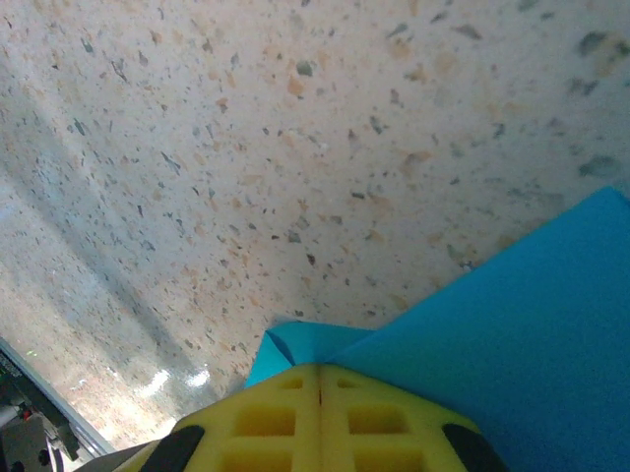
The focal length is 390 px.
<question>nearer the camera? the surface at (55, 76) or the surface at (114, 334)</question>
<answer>the surface at (55, 76)</answer>
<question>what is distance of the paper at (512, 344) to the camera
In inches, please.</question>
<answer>about 2.3 inches</answer>
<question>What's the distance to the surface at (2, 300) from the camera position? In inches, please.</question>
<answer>about 11.3 inches</answer>
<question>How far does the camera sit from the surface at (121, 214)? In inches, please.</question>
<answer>about 4.6 inches</answer>
